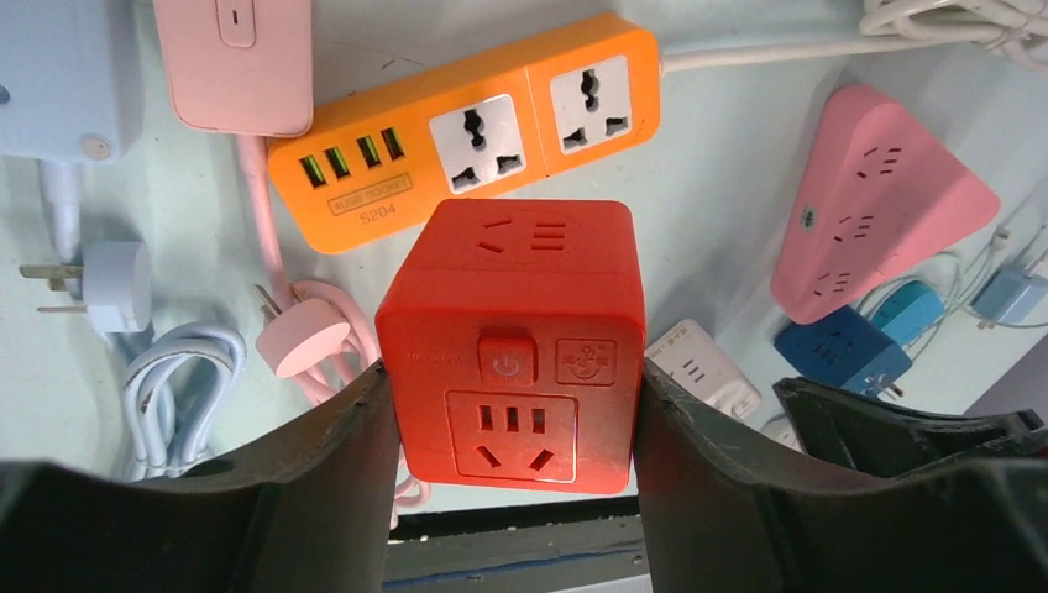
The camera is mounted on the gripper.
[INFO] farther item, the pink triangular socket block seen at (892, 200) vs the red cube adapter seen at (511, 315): the pink triangular socket block
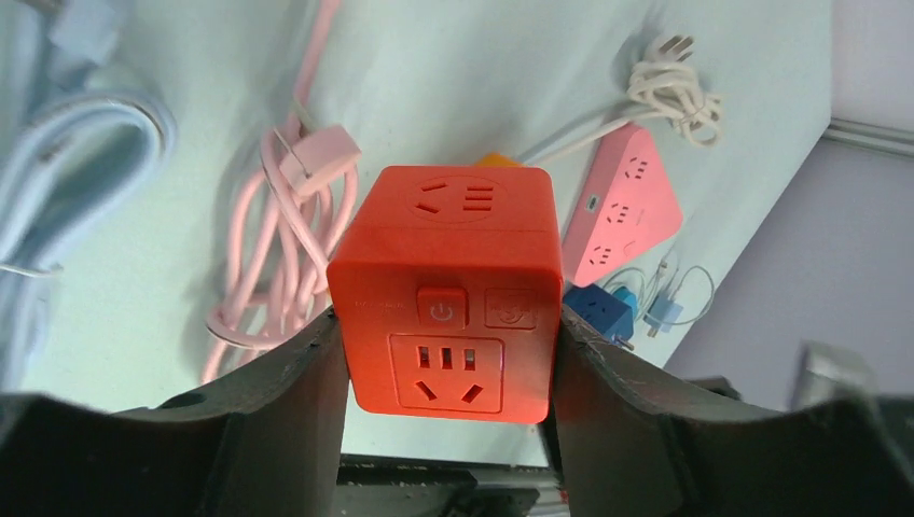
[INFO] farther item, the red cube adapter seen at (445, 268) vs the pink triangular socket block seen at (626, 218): the pink triangular socket block
